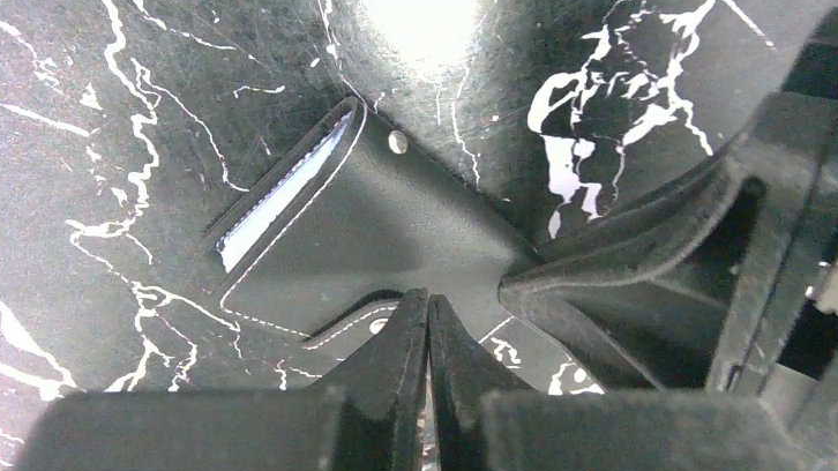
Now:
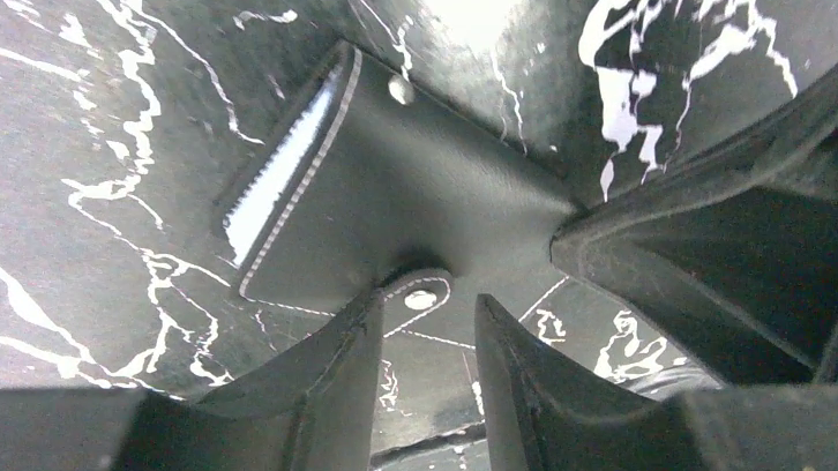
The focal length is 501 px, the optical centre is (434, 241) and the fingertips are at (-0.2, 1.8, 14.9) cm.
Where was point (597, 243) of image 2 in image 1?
[534, 294]
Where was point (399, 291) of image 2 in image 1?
[364, 317]
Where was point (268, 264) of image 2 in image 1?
[254, 280]
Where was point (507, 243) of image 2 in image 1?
[465, 280]
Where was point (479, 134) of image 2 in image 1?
[455, 183]
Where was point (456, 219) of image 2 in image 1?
[425, 255]
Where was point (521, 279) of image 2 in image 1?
[476, 312]
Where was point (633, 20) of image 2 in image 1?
[573, 97]
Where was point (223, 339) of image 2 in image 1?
[201, 365]
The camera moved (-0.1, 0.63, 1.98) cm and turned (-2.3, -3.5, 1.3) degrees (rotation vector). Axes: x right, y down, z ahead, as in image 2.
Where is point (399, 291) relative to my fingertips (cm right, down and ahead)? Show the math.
In image 1: (364, 317)
Lens distortion: small
With the camera's turn undone = (364, 317) rotated by (2.3, 3.5, -1.3) degrees = (397, 297)
Shift in y = 297 - 291 = 6 px, too small to triangulate
Depth: about 14.8 cm
Right of the camera = (x - centre x) * depth / focal length = (399 - 434) * 14.8 / 501 = -1.0 cm
Down from the camera = (y - centre y) * depth / focal length = (291 - 241) * 14.8 / 501 = 1.5 cm
From the fingertips = (right, down, depth) - fingertips = (-1.0, 1.5, 14.8) - (-0.2, 1.8, 14.9) = (-0.8, -0.3, -0.1) cm
Is that point where the fingertips would close? yes
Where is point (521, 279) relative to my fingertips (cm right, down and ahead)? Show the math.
In image 1: (476, 312)
Lens distortion: small, but the point shifts too little to triangulate reliably
Depth: about 17.1 cm
Right of the camera = (x - centre x) * depth / focal length = (521 - 434) * 17.1 / 501 = 3.0 cm
Down from the camera = (y - centre y) * depth / focal length = (279 - 241) * 17.1 / 501 = 1.3 cm
From the fingertips = (right, down, depth) - fingertips = (3.0, 1.3, 17.1) - (-0.2, 1.8, 14.9) = (3.2, -0.5, 2.2) cm
Is that point where the fingertips would close? no
